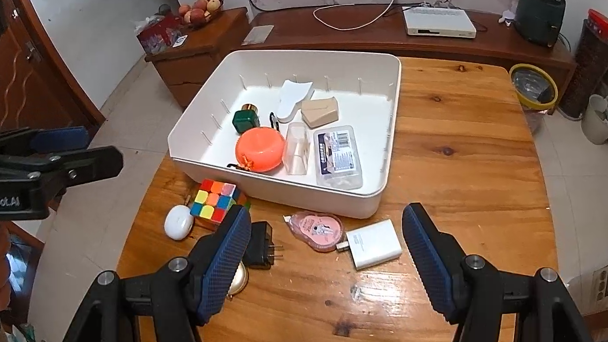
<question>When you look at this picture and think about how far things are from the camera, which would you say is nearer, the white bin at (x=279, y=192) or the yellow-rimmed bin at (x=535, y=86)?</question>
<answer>white bin</answer>
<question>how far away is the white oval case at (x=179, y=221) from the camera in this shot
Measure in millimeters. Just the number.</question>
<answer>334</answer>
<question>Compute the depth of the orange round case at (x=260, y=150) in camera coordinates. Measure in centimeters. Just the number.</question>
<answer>36.7</answer>
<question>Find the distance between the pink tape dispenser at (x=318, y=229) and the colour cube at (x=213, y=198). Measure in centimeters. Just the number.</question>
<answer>13.7</answer>
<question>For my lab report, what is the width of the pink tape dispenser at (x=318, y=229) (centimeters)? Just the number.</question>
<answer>4.5</answer>
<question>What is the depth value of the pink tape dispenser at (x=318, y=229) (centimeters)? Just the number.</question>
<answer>31.6</answer>
